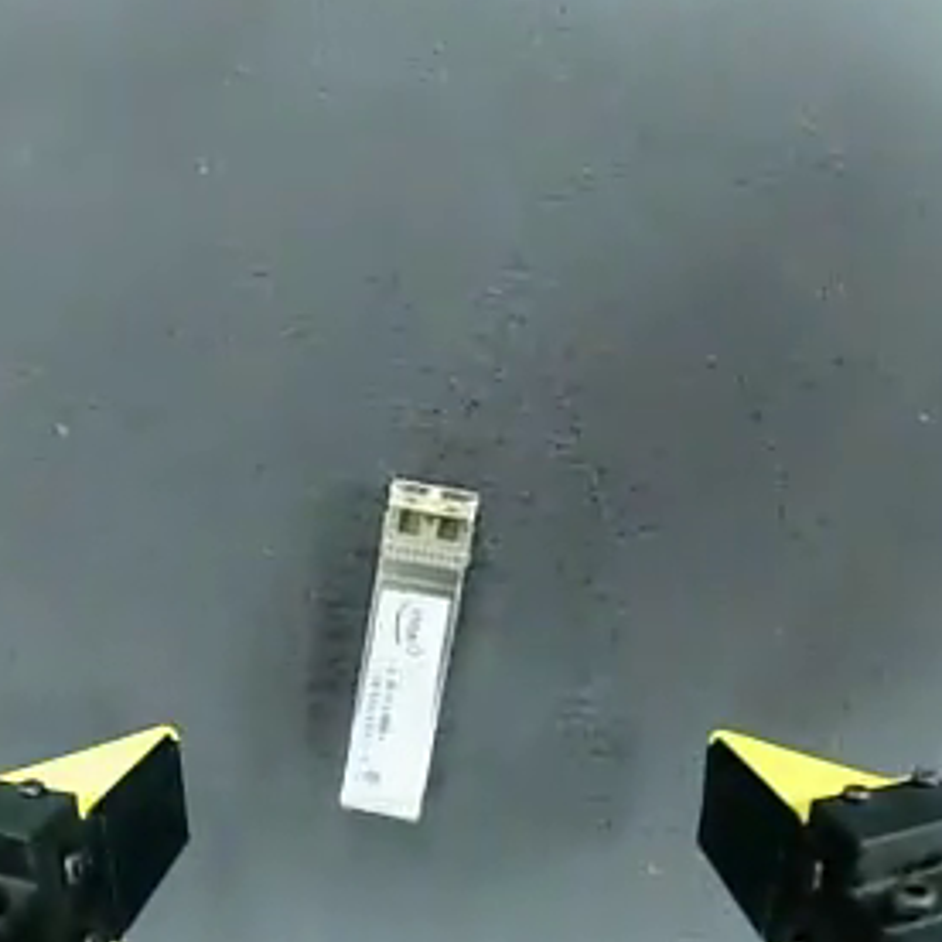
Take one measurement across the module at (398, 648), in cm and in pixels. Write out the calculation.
True span ≈ 1.3 cm
Endpoints: (365, 643), (450, 657)
Span in pixels = √((450 - 365)² + (657 - 643)²) = 86 px
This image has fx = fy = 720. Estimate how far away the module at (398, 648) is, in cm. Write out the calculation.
Depth = focal length × true span / span in pixels = 720 × 1.3 / 86 = 10.9 cm
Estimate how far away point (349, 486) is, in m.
0.119
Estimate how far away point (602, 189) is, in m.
0.121
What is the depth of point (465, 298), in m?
0.120
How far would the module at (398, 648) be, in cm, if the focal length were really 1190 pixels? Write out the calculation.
Depth = focal length × true span / span in pixels = 1190 × 1.3 / 86 = 18.0 cm
